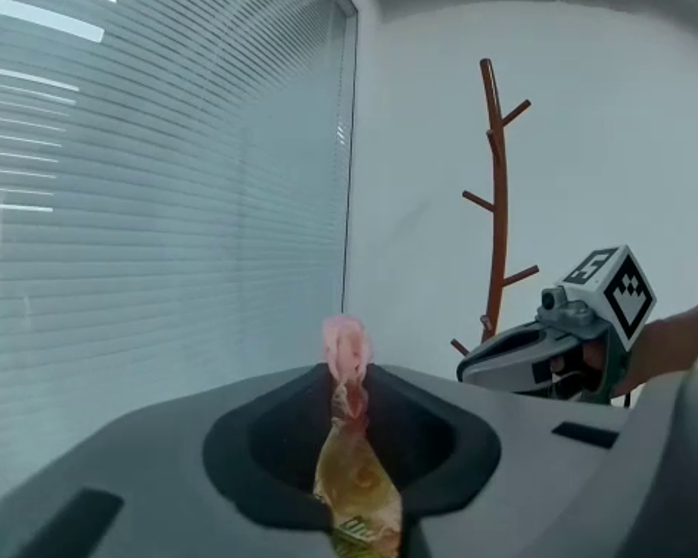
camera depth of the spot at (205, 299) ... 36 cm
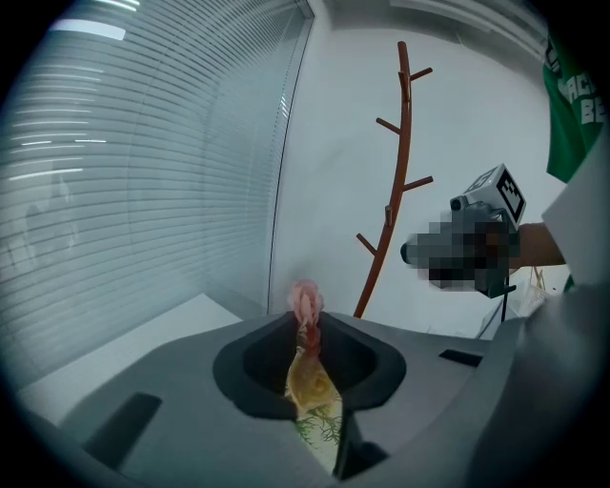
camera depth of the spot at (407, 338) ... 5 cm
